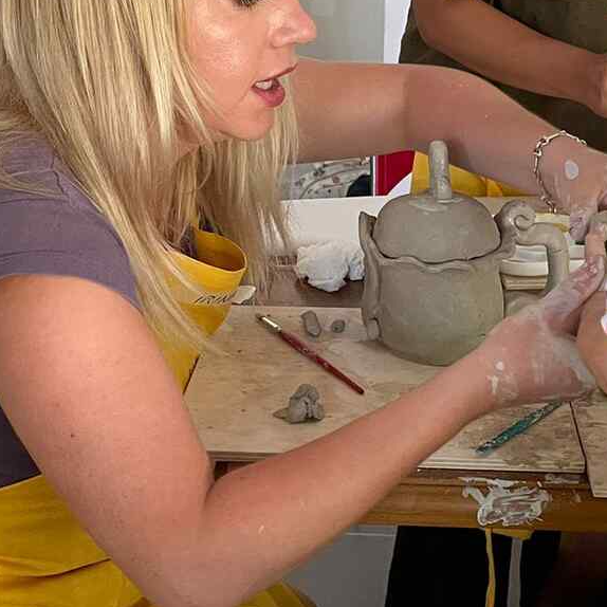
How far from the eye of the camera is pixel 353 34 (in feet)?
17.2

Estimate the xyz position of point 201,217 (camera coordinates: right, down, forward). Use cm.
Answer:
(-13, -11, 174)

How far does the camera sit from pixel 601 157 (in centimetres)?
186

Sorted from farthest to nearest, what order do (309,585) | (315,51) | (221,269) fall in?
1. (315,51)
2. (309,585)
3. (221,269)

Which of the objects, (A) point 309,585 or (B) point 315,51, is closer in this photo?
(A) point 309,585

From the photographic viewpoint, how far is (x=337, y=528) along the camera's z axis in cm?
135

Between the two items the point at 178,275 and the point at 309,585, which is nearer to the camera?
the point at 178,275

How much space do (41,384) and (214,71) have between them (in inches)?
15.5

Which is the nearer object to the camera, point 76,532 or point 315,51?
point 76,532

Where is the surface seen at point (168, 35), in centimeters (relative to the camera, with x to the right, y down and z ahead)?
(-13, -26, 138)

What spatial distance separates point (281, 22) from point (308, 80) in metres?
0.58

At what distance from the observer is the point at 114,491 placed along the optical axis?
126cm

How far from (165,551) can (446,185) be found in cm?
62

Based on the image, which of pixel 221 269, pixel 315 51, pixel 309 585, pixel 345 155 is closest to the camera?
pixel 221 269

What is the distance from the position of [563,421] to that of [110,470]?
1.72 ft

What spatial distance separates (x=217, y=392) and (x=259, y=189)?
299mm

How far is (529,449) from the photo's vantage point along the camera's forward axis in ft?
4.79

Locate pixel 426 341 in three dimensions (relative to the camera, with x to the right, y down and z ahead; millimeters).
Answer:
(144, 44, 1646)

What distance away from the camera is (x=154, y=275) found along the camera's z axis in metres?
1.40

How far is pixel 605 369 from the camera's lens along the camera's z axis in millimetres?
1261

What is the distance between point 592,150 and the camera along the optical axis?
1883 millimetres

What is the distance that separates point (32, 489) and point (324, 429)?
310 millimetres

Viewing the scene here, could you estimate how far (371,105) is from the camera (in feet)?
6.76
